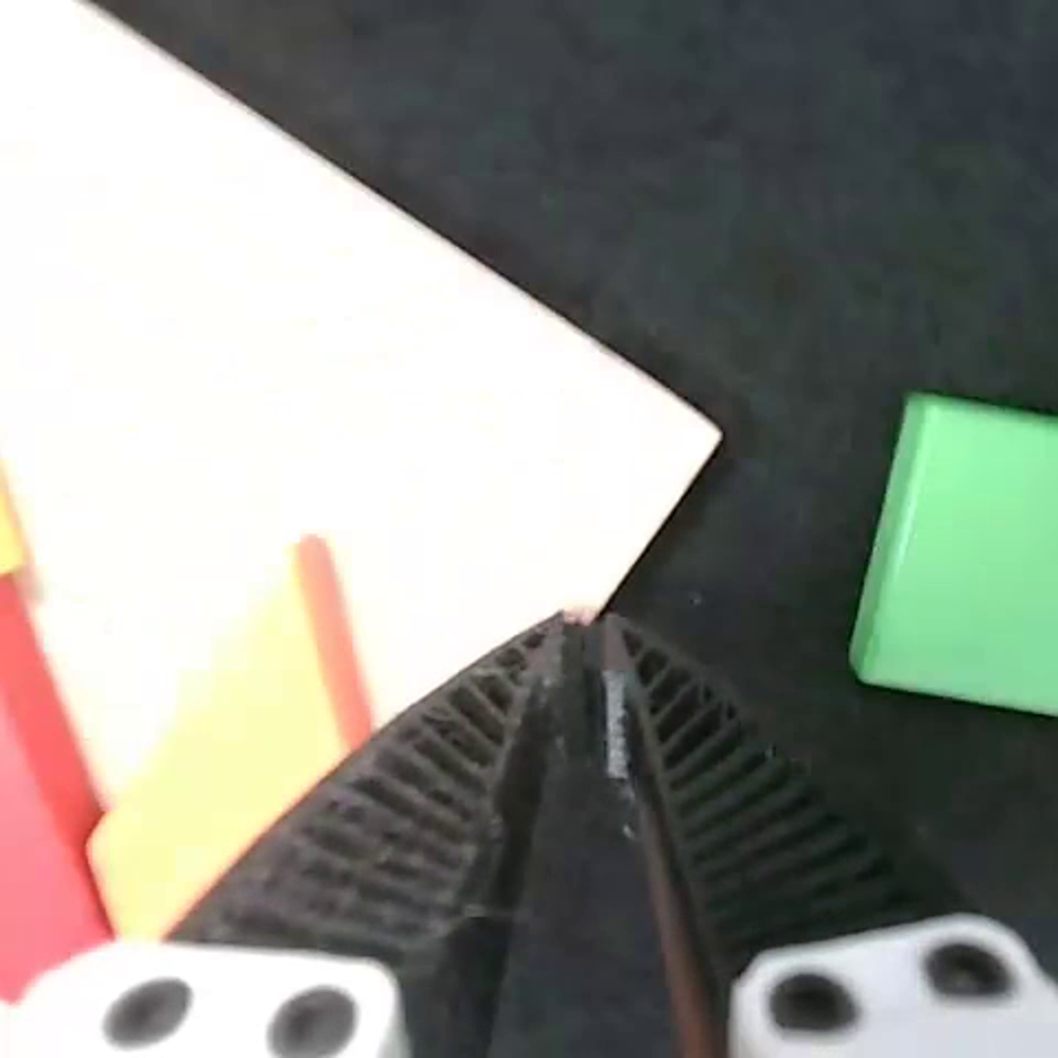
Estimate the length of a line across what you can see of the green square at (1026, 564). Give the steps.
Real size ≈ 3.8 cm
Edge pixels: (999, 707), (1055, 417)
Apparent size = √((1055 - 999)² + (707 - 417)²) = 295 px
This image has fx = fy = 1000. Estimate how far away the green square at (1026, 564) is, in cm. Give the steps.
Depth = focal length × real size / apparent size = 1000 × 3.8 / 295 = 12.9 cm
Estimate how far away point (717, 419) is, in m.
0.127
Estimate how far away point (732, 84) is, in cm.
11.9
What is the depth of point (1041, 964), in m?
0.147
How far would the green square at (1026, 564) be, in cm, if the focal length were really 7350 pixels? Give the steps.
Depth = focal length × real size / apparent size = 7350 × 3.8 / 295 = 94.7 cm
